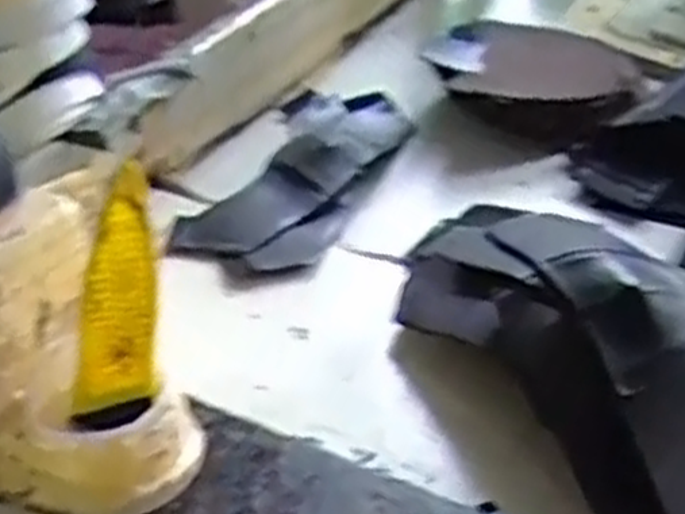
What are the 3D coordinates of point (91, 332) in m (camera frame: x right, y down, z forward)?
(-0.120, 0.036, 0.483)

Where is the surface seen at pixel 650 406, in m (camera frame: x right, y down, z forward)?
(0.144, 0.070, 0.491)

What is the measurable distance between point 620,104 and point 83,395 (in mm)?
516

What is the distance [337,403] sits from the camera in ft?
1.921

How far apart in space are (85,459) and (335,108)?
0.491 m

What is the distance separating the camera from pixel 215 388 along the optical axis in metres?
0.605

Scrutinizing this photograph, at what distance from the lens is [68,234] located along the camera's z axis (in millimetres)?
507

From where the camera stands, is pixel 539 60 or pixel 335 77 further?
pixel 335 77

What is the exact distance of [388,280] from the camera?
2.198 ft

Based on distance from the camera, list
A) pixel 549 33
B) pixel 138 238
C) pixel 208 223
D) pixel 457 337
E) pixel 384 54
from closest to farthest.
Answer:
pixel 138 238 < pixel 457 337 < pixel 208 223 < pixel 549 33 < pixel 384 54

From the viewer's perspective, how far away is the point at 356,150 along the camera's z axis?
0.804 meters

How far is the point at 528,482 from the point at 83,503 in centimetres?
24.2

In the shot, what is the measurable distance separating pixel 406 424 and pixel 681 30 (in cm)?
52.6

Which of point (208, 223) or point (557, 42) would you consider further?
point (557, 42)

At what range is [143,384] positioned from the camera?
18.94 inches

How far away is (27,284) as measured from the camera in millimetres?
493

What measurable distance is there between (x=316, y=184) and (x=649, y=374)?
1.069ft

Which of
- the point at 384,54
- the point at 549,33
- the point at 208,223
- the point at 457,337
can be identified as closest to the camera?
the point at 457,337

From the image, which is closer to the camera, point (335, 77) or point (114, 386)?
point (114, 386)

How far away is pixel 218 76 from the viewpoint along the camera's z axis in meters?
0.840

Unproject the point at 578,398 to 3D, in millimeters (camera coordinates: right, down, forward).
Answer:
(113, 68, 502)

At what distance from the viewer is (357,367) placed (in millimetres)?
612

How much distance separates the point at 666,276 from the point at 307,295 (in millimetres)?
229
